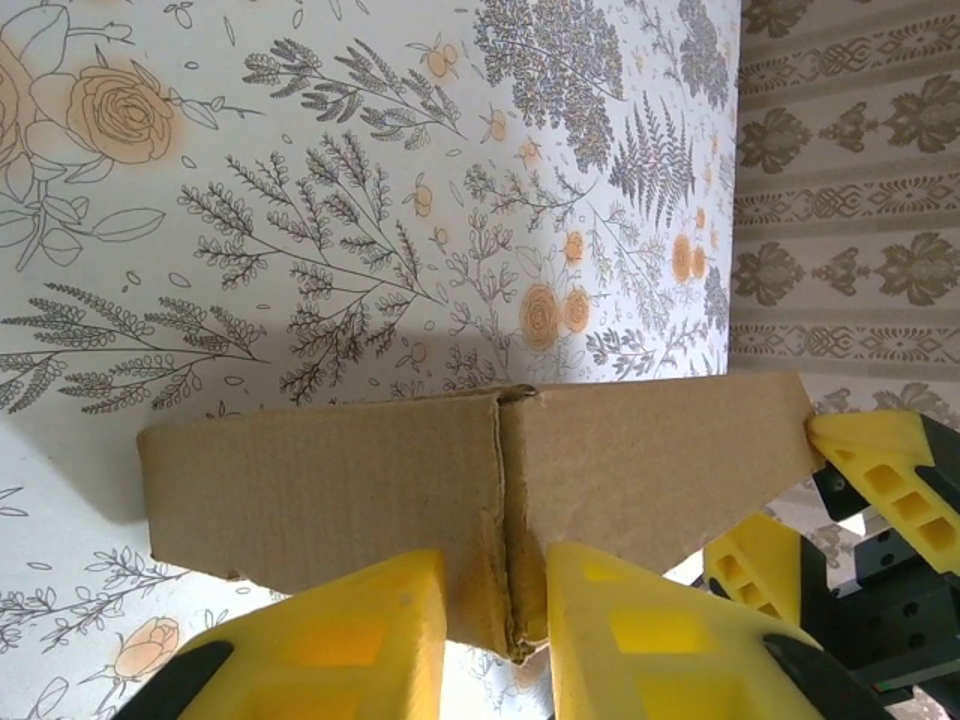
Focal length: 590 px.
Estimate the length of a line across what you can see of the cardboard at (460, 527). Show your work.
Physical span ≈ 19.0 cm
Endpoints: (157, 558), (773, 497)
Apparent span = √((773 − 157)² + (558 − 497)²) = 619 px
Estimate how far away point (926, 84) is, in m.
0.53
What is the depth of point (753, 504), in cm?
17.4
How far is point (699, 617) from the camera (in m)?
0.07
